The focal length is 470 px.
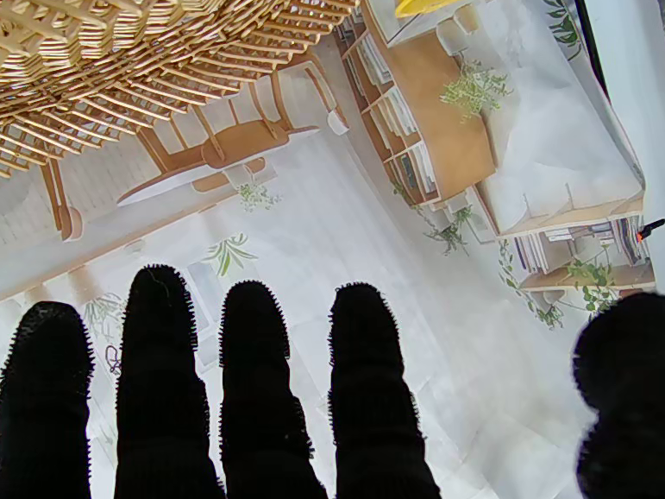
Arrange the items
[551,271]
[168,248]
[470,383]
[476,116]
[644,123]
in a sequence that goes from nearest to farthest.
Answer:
[168,248]
[470,383]
[476,116]
[551,271]
[644,123]

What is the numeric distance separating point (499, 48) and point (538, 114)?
0.173 m

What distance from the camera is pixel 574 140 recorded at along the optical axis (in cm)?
121.6

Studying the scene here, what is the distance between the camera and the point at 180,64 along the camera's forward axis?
0.384 meters

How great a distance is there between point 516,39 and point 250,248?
82.0cm

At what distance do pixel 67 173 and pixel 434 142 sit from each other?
74.3cm

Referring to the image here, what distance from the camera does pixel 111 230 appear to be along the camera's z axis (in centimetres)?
65.1

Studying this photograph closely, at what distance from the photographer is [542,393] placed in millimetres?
1102

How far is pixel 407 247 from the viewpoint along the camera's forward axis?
0.957 metres

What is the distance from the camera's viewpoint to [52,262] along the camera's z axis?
605mm

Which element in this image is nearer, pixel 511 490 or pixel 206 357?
pixel 206 357

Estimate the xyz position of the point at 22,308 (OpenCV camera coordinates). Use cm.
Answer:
(-41.0, 7.8, 57.5)

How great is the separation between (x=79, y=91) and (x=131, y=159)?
1.139 ft

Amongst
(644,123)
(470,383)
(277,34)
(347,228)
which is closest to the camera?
(277,34)

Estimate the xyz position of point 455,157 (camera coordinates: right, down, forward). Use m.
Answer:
(0.265, -0.201, 1.091)

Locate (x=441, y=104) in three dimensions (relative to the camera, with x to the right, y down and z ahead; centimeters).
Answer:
(23.0, -31.4, 107.7)

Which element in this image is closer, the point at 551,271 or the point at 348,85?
the point at 348,85

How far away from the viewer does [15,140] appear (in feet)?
1.062

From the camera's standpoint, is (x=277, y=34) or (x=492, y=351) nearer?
(x=277, y=34)

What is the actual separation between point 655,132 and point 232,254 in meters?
1.828

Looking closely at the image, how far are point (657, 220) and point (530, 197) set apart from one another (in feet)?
1.989

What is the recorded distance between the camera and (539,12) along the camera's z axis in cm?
121.7

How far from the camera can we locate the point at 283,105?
87.9 centimetres
